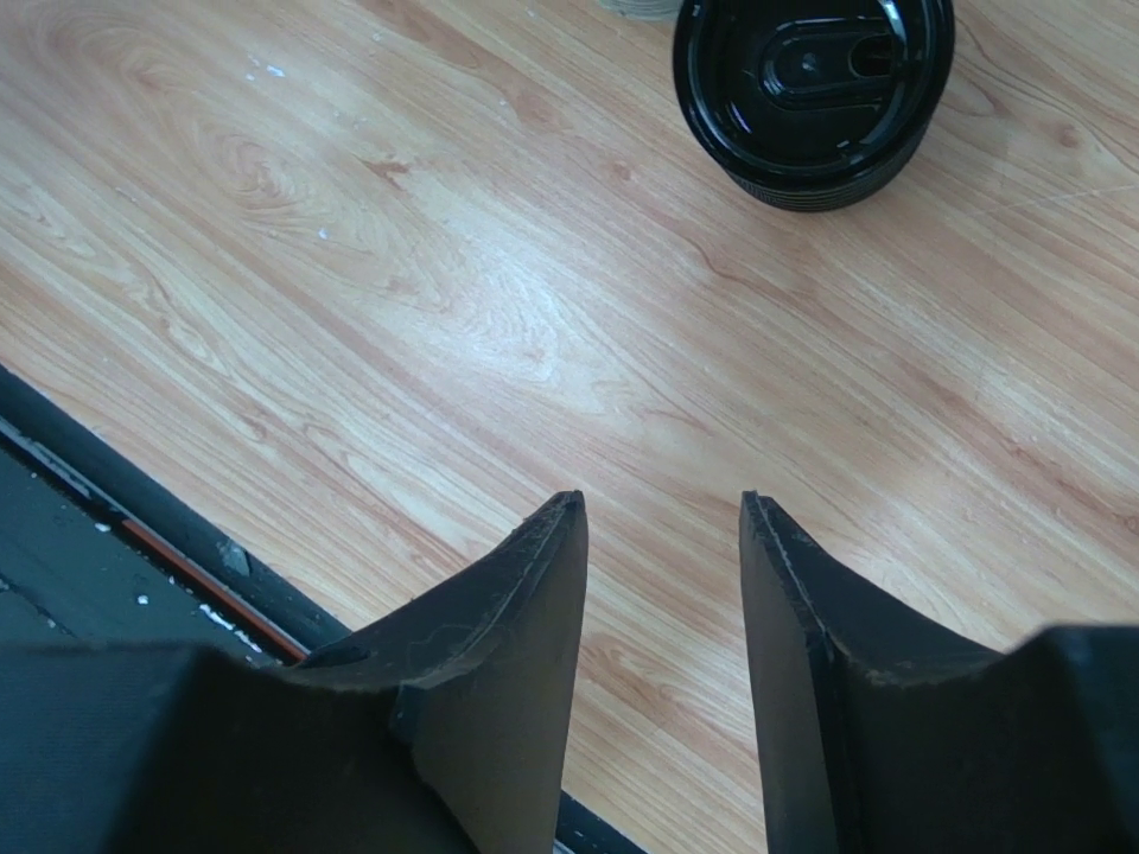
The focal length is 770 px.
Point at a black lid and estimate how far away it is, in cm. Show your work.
Pixel: (807, 75)
Opposite edges: (681, 104), (935, 104)
Apparent size = 935 − 681 = 254 px
Physical size ≈ 8.3 cm
Depth = focal length × physical size ÷ apparent size = 770 × 8.3 ÷ 254 = 25.2 cm
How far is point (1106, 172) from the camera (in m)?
0.305
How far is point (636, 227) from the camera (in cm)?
34.0
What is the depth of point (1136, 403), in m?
0.311
